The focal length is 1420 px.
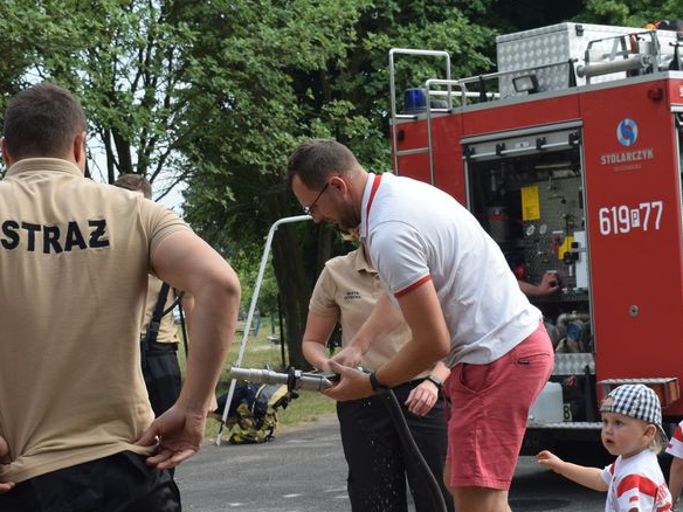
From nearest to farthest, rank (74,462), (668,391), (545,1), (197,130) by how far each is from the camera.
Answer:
1. (74,462)
2. (668,391)
3. (197,130)
4. (545,1)

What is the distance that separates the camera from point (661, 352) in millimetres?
9546

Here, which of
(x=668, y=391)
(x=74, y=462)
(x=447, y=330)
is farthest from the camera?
(x=668, y=391)

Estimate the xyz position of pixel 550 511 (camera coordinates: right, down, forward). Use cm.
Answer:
(141, 173, 952)

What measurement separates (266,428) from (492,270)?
1112 cm

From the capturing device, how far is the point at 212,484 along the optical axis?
482 inches

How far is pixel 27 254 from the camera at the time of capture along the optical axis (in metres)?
3.53

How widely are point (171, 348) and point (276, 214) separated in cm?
1811

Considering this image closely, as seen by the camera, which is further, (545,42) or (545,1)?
(545,1)

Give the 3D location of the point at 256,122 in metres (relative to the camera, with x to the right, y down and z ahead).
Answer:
(-1.36, -2.14, 22.78)

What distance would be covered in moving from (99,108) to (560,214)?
1003 cm

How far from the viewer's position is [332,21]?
22949mm

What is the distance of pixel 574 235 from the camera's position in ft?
34.2

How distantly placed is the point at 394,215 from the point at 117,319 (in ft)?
4.60

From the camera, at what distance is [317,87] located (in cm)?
2617

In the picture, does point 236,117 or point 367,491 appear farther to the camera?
point 236,117

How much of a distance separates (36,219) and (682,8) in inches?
908

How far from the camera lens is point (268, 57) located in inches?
882

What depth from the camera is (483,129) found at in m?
10.6

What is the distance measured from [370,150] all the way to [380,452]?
18433 millimetres

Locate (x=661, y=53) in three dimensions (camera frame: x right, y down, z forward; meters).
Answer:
(2.29, -1.45, 10.18)

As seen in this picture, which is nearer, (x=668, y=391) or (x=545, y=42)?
(x=668, y=391)

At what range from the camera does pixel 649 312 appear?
9.65 m
